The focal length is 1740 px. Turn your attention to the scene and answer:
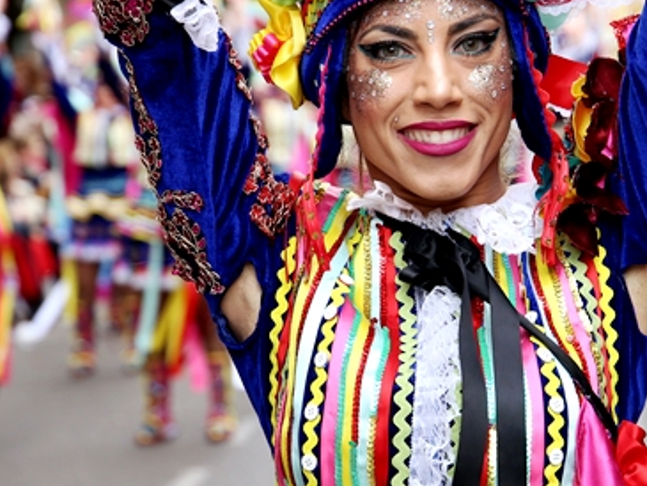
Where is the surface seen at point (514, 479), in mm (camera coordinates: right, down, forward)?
(266, 329, 2429)

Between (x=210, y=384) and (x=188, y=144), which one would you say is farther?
(x=210, y=384)

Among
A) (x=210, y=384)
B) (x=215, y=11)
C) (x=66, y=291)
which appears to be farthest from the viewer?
(x=66, y=291)

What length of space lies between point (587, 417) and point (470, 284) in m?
0.25

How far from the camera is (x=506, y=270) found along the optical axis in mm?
2556

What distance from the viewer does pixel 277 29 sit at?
263 centimetres

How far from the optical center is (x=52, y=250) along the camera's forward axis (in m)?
15.0

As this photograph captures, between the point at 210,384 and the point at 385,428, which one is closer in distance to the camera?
the point at 385,428

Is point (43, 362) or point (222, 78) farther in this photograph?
point (43, 362)

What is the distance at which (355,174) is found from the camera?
2.72 m

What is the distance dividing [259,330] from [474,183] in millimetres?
391

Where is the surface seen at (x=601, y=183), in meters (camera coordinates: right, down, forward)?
(0.41, -0.09, 2.55)

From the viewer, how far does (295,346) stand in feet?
8.28

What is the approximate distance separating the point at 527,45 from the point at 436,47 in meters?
0.16

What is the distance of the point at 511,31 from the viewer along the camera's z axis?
2524mm

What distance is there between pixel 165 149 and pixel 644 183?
0.68m

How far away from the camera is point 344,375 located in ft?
8.15

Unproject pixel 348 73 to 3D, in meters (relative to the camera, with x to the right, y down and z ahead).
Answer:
(0.04, -0.25, 2.55)

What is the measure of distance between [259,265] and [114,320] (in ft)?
38.9

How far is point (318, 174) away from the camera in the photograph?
269 centimetres

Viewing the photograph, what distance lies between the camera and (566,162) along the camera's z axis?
259cm

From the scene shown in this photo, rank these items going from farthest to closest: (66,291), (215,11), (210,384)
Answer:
(66,291) → (210,384) → (215,11)

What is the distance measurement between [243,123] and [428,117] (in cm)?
27
